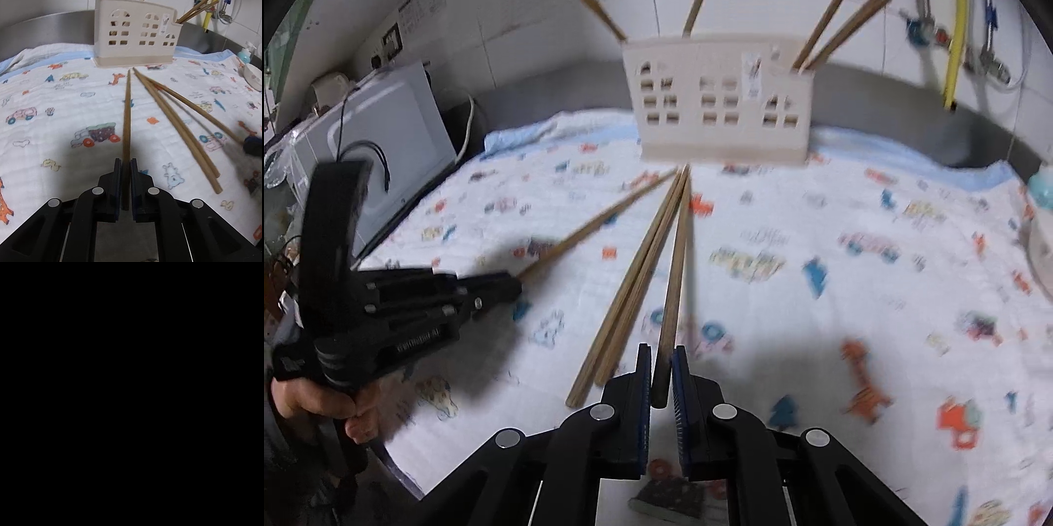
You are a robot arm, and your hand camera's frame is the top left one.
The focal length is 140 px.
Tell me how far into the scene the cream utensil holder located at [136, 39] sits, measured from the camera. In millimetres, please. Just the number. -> 235
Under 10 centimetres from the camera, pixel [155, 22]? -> No
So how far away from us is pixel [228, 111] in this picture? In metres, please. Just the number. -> 0.228
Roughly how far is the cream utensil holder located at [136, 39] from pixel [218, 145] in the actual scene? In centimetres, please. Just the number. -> 23.3
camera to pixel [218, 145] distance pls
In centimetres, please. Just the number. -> 16.8
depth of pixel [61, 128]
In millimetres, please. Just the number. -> 152
